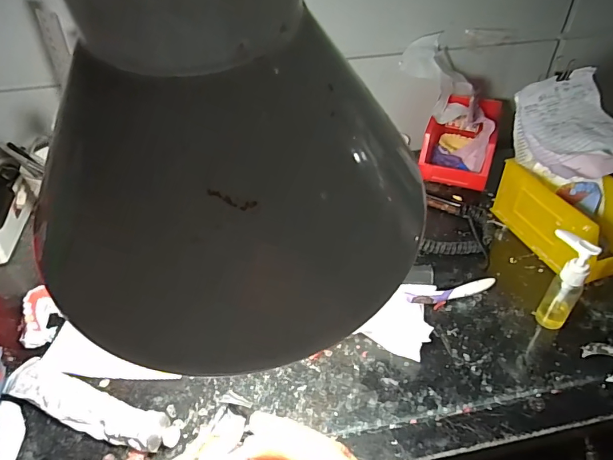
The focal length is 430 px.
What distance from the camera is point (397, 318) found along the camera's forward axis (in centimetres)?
45.2

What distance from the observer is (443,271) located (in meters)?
0.490

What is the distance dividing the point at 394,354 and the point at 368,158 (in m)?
0.314

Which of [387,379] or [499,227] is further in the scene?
[499,227]

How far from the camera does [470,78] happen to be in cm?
70.1

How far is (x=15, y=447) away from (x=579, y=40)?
3.010 ft

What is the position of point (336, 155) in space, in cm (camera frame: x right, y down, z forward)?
(1.2, -2.9, 16.6)

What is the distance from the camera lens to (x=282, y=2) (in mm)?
109

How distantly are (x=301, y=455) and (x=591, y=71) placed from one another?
53.4cm

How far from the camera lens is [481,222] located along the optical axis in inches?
22.42

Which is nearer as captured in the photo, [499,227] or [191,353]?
[191,353]

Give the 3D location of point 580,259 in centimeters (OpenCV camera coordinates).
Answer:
(26.2, 2.8, 39.9)

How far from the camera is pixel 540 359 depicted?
1.430 feet

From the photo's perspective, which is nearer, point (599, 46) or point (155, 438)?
point (155, 438)

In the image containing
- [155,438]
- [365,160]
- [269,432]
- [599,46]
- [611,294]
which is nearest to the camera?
[365,160]

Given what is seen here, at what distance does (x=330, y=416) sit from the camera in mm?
393

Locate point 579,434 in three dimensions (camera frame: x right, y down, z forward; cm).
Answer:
(28.6, 21.4, 43.7)

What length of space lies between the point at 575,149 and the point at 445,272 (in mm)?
200

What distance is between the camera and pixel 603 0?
0.644 meters

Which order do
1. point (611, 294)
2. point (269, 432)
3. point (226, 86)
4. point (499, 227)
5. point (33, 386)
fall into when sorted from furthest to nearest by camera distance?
point (499, 227), point (611, 294), point (33, 386), point (269, 432), point (226, 86)

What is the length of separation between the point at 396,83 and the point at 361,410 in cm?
55.1

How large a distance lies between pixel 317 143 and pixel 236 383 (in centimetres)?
32.9

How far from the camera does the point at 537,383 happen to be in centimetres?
40.9
